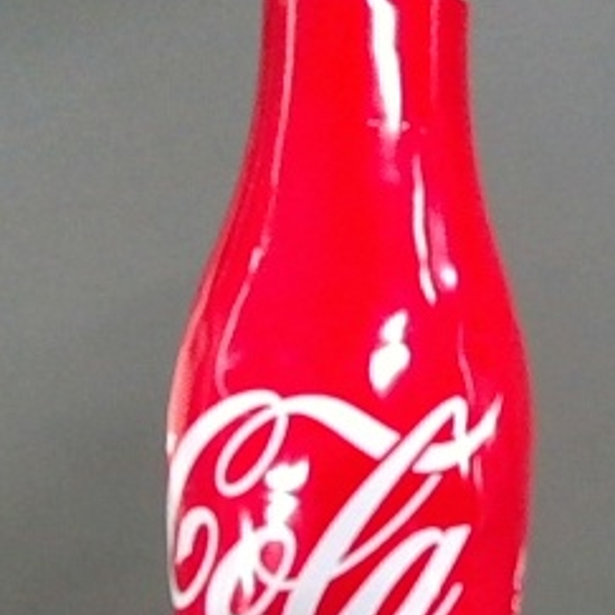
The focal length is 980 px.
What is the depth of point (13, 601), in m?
0.518
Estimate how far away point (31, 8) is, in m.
0.443
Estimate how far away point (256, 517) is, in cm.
11.8
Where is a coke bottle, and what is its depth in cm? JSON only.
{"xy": [347, 423], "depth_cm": 11.4}
